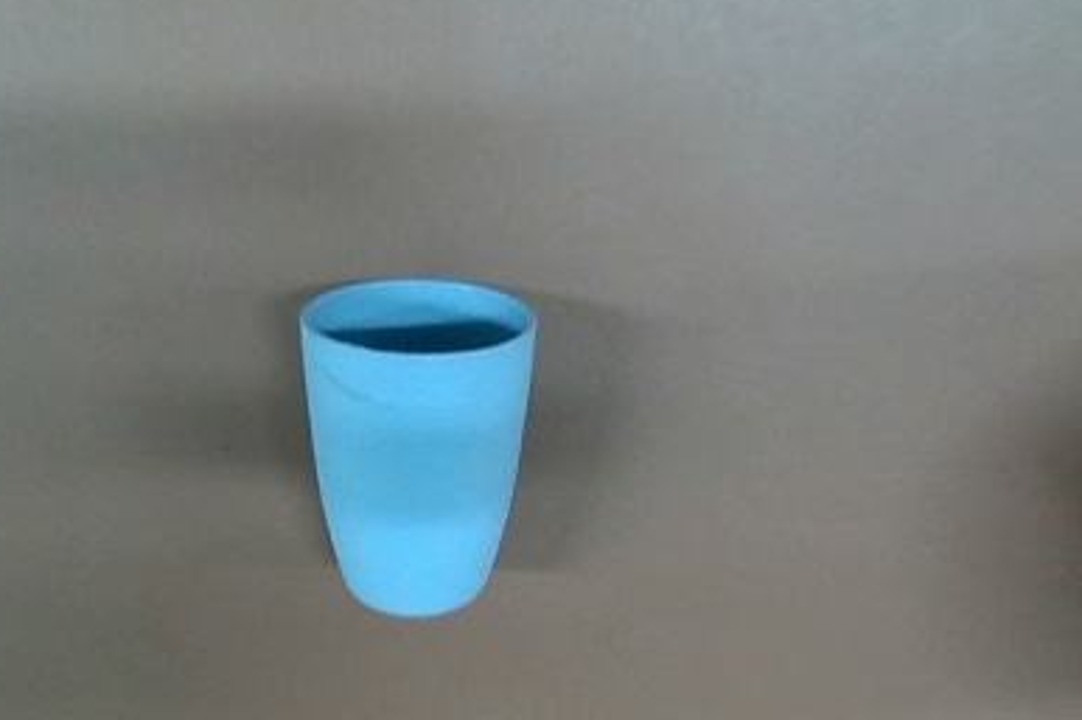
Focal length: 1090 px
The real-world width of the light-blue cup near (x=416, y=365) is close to 0.070 m.
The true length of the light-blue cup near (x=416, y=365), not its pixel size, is 0.121 m.
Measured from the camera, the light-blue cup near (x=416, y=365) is 0.344 m away.
